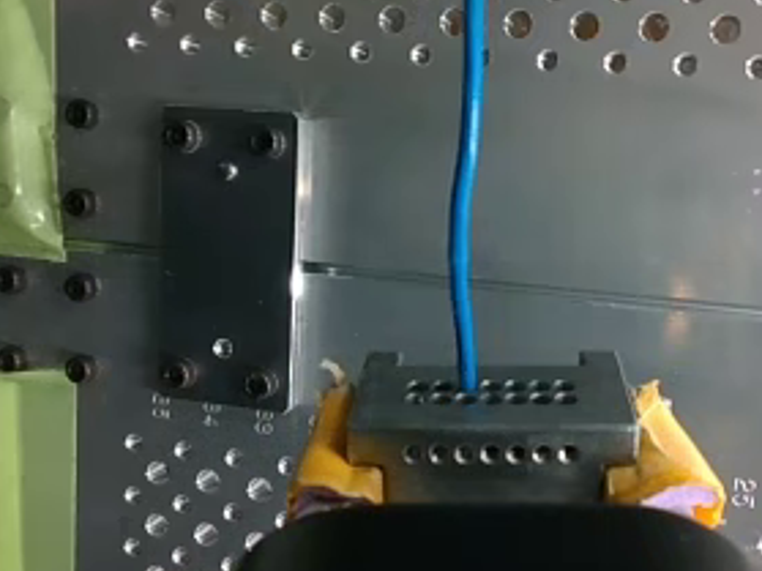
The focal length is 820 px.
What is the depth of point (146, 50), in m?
0.276
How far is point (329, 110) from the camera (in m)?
0.265
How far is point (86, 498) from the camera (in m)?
0.306
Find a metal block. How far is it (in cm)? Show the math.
Position in the image: (228, 148)
Opposite edges: (225, 402), (230, 112)
Size in the image = √((230 - 225)² + (402 - 112)²) = 290 px
Real size ≈ 9.7 cm
Distance = focal length · real size / size in the image = 820 · 9.7 / 290 = 27.4 cm
